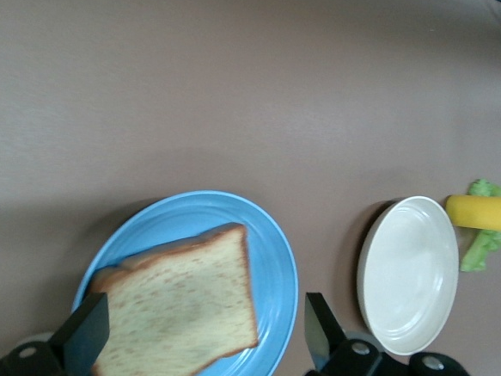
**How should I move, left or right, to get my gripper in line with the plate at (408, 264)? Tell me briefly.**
Easy: right.

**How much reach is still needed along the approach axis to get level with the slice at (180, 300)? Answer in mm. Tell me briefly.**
99mm along the approach axis.

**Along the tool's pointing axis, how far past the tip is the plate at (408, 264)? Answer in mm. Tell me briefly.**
286mm in the pointing direction.

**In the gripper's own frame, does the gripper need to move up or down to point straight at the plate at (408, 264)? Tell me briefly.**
Go down.

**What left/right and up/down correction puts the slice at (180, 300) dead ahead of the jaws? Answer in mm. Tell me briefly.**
28mm left and 49mm down.

